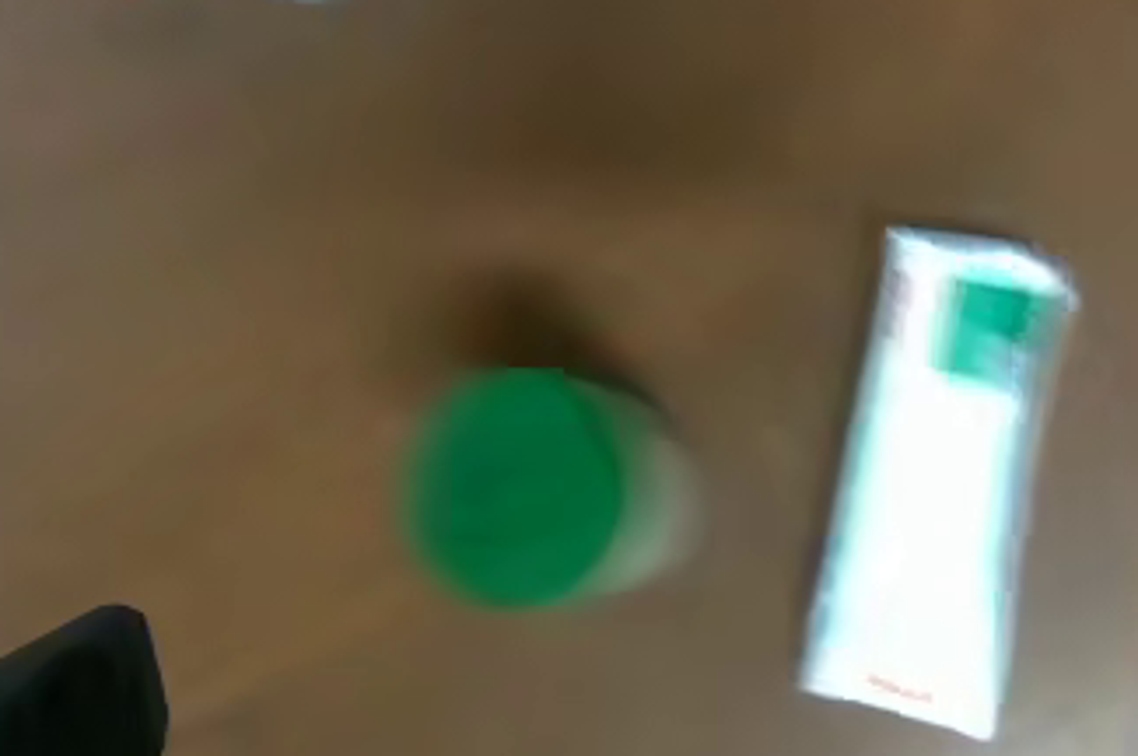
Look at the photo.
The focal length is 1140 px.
Tell me how wide the green cap is.
=> About 5.8 cm across.
